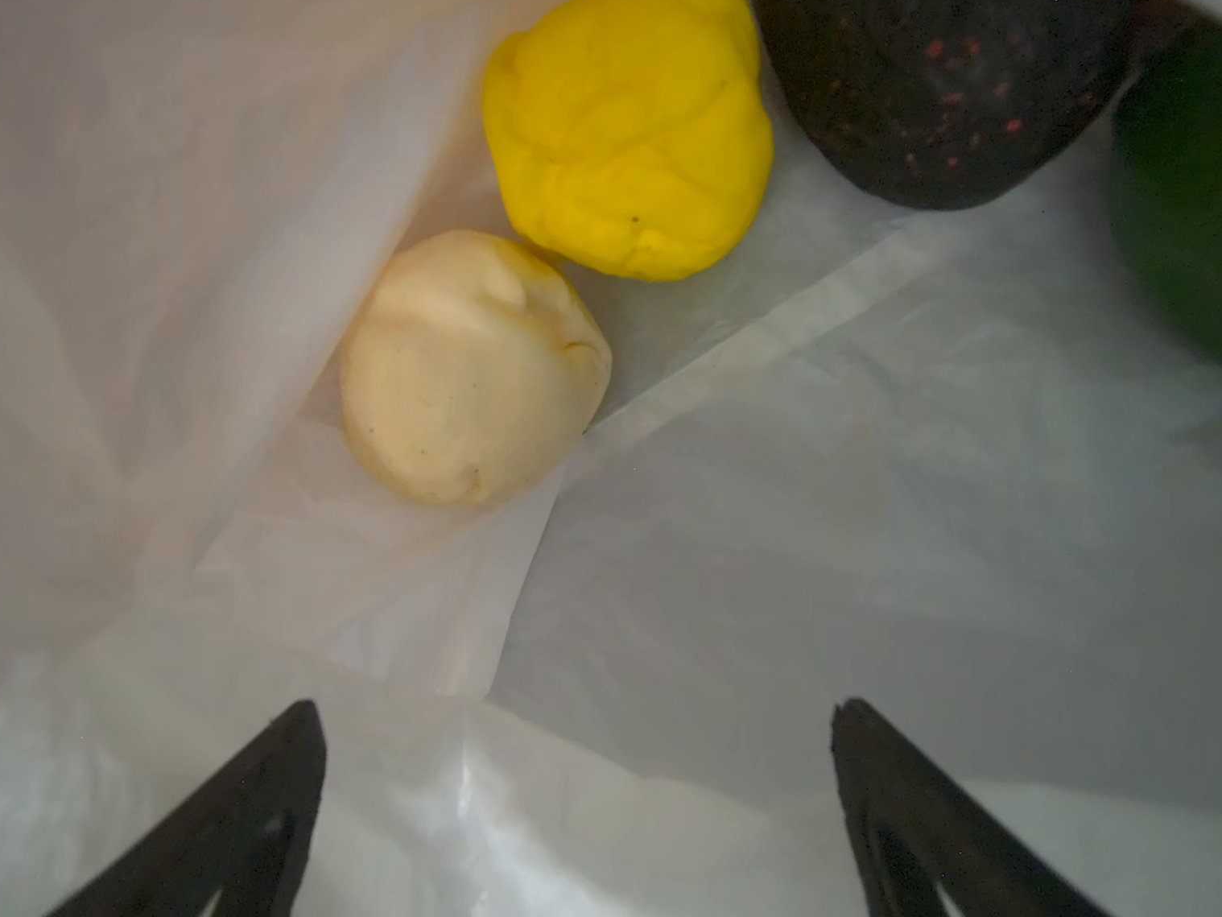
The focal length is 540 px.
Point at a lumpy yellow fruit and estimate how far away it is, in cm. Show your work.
Pixel: (624, 117)
Endpoints: (488, 141), (760, 99)
Span in pixels = √((760 − 488)² + (141 − 99)²) = 275 px
Real span ≈ 6.2 cm
Depth = focal length × real span / span in pixels = 540 × 6.2 / 275 = 12.2 cm
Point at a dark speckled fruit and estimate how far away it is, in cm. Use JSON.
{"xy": [946, 59], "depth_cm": 10.4}
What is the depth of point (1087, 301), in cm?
13.3
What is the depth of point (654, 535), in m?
0.169
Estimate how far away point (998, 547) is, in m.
0.138
